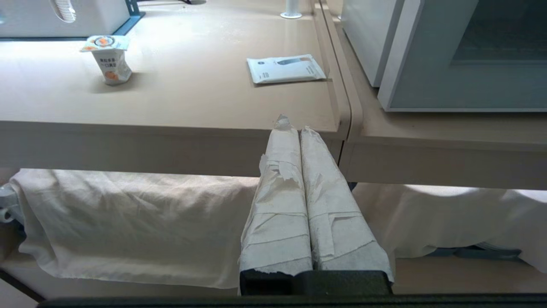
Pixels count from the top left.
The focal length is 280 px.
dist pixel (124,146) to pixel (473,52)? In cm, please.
47.2 cm
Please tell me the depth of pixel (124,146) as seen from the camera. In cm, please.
39.7 cm
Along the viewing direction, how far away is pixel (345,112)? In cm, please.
35.3 cm
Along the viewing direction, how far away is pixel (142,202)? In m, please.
0.687 m
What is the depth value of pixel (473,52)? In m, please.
0.331 m
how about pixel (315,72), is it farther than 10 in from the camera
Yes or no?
Yes
